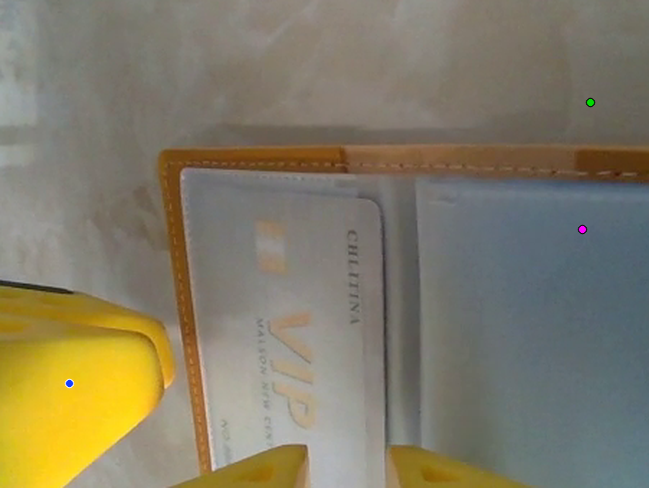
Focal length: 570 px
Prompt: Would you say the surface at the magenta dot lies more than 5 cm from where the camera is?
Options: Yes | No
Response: Yes

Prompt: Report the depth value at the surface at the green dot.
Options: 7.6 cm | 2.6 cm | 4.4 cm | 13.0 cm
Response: 7.6 cm

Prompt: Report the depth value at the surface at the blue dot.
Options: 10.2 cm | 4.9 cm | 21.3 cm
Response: 10.2 cm

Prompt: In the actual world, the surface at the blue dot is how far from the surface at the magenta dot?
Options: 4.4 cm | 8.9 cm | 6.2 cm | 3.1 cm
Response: 8.9 cm

